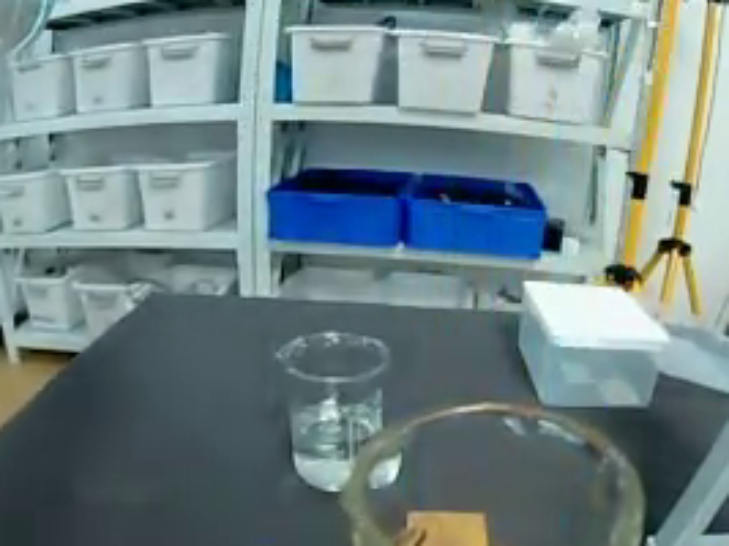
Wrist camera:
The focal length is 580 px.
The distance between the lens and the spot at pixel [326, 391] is 31.7 centimetres.
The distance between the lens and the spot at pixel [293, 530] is 30.7 centimetres.
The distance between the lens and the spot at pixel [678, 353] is 47.2 centimetres.
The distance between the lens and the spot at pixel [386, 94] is 171.7 centimetres.
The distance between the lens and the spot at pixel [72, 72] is 186.5 centimetres.
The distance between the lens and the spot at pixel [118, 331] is 57.7 centimetres.
